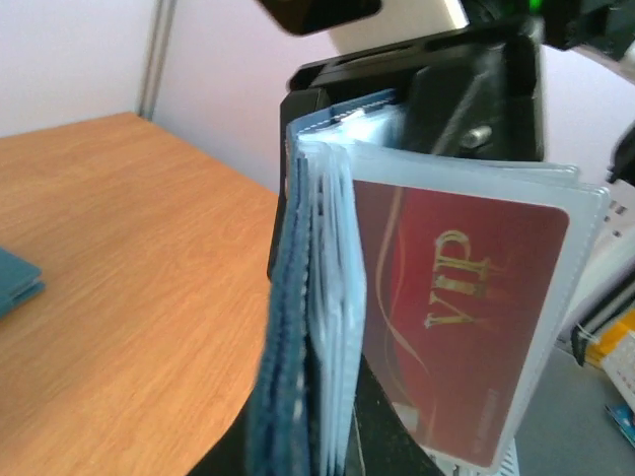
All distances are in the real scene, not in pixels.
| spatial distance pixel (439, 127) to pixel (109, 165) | 663mm |
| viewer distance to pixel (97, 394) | 368mm |
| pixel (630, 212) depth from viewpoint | 375mm |
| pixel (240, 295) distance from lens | 540mm |
